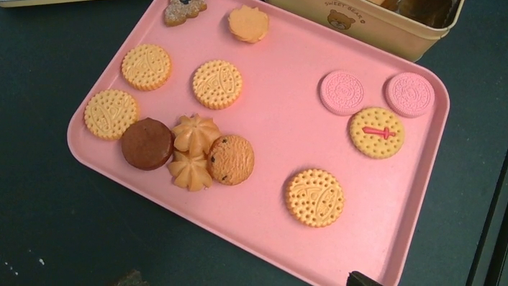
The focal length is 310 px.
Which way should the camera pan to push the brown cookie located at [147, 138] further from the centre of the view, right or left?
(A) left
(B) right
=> B
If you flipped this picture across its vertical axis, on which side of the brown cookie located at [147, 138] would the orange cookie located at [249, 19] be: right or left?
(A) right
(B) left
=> B
